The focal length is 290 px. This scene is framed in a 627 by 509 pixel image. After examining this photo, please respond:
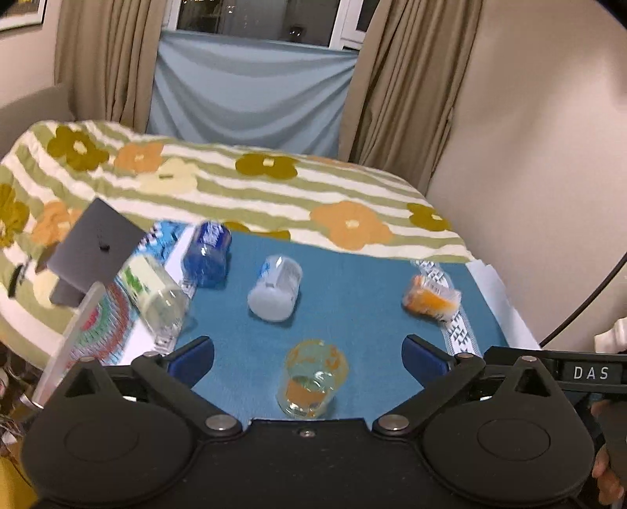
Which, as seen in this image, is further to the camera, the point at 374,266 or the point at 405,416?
the point at 374,266

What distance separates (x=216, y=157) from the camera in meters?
1.13

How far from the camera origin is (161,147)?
3.632ft

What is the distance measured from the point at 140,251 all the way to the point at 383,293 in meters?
0.41

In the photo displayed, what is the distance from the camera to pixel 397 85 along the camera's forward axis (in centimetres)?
120.8

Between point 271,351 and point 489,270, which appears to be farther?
point 489,270

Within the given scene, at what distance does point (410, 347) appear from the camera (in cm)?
13.0

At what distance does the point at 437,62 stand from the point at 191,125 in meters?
1.41

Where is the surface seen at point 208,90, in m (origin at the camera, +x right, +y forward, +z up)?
(-0.539, 1.311, 0.999)

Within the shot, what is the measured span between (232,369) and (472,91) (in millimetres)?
1548

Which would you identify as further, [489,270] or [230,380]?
[489,270]

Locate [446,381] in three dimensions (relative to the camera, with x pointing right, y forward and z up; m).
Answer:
(0.042, 0.076, -0.033)

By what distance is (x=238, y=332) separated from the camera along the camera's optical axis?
36.5 cm

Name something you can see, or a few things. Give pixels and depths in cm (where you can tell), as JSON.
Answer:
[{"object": "dark laptop", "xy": [94, 247], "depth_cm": 56.6}, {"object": "clear cup", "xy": [312, 378]}, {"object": "orange packet", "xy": [431, 300], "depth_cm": 41.9}, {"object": "blue cloth", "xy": [353, 309], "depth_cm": 43.7}]

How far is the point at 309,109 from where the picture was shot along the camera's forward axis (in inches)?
56.63

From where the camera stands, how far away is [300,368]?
254mm

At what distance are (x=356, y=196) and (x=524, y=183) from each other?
0.68 meters

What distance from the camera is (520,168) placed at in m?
0.85
